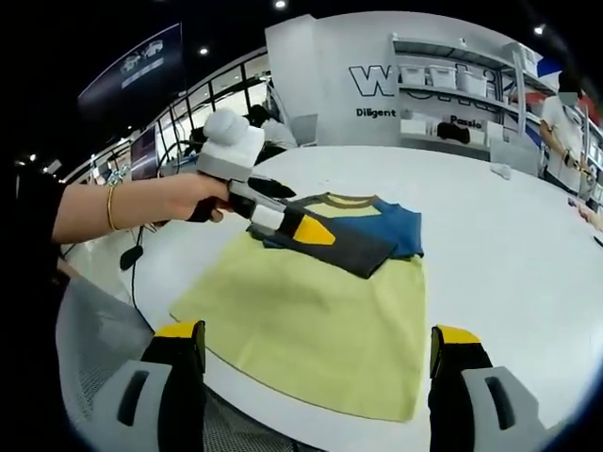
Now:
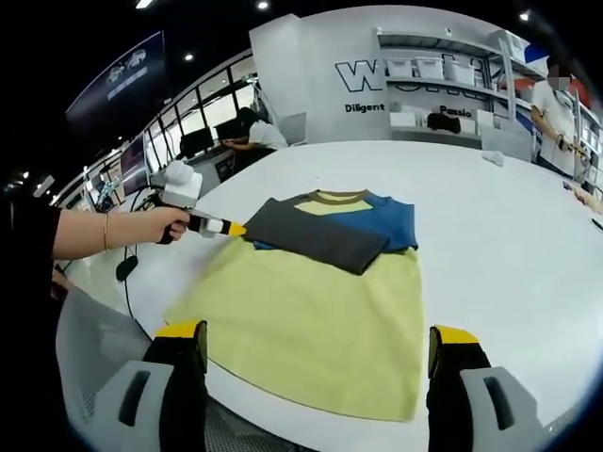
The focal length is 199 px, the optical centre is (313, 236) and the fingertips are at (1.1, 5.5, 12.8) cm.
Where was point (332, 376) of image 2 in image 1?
[336, 375]
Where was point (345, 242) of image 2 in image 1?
[353, 246]
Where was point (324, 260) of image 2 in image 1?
[332, 262]
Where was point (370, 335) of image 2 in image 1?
[374, 337]
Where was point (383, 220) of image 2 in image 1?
[391, 227]
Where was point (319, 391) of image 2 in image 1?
[322, 389]
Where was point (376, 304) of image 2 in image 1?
[381, 308]
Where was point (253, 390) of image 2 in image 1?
[257, 385]
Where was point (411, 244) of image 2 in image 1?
[417, 251]
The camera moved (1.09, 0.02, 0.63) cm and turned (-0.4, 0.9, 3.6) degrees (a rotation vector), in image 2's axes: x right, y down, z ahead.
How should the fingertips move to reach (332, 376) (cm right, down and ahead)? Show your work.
Same point in image 1: (336, 375)
Lens distortion: too large to triangulate
Depth by eye ≈ 16.3 cm
Right of the camera ≈ 2.0 cm
Down from the camera ≈ 14.1 cm
Offset = (right, down, depth) − fingertips = (2.0, 14.1, 16.3) − (1.1, 5.5, 12.8) = (0.9, 8.6, 3.5) cm
Between the fingers? no
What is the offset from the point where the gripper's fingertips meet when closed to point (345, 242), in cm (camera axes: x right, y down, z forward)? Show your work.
Same point in image 1: (353, 246)
Lens distortion: small
Without the rotation = (353, 246) rotated by (0.4, -0.9, -3.6) degrees = (350, 242)
Shift in x = 350 − 345 = 5 px, too small to triangulate
Depth by eye ≈ 32.4 cm
Right of the camera ≈ 5.3 cm
Down from the camera ≈ 1.1 cm
Offset = (right, down, depth) − fingertips = (5.3, 1.1, 32.4) − (1.1, 5.5, 12.8) = (4.2, -4.4, 19.6) cm
Between the fingers? no
